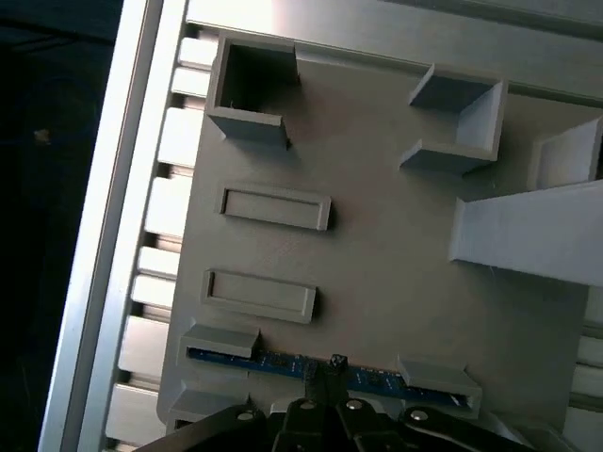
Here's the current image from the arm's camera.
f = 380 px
Q: What depth would a depth sensor at the camera report for the surface at (573, 148) in meters? Return JSON.
A: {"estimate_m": 0.168}
Q: Along the viewing direction, how far away is the surface at (146, 234) in meters? Return JSON.
A: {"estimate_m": 0.211}
Q: camera to the surface at (59, 395) distance pls
Give it in meters. Return JSON.
A: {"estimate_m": 0.210}
Q: From the viewpoint of this shot, is the surface at (98, 268) under 0.1 metres away? Return JSON.
A: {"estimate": false}
Q: The surface at (446, 167) is how far from the camera in meters? Return JSON.
A: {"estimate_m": 0.184}
